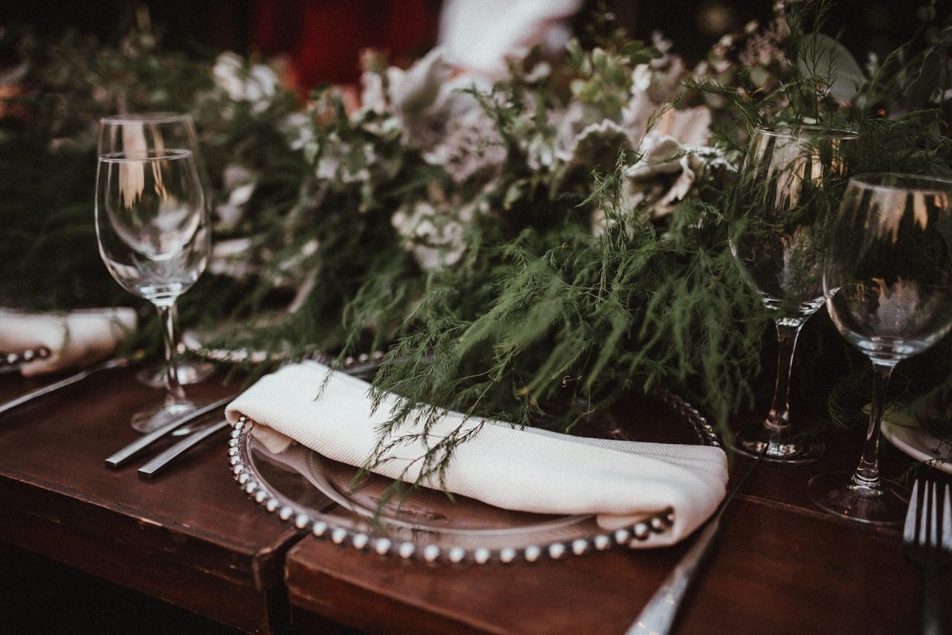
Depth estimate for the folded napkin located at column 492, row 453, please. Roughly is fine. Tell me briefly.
0.60 m or so.
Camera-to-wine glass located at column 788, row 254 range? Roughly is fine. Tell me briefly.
0.59 m from the camera.
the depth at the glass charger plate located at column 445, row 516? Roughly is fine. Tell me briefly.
Around 0.58 m.
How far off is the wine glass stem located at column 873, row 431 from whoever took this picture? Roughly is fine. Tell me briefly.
Somewhere near 0.61 m.
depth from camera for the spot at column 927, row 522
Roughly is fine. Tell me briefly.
0.57 m.
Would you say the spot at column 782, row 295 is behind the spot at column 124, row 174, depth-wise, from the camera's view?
no
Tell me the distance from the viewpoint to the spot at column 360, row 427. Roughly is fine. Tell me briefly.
Its depth is about 0.63 m.
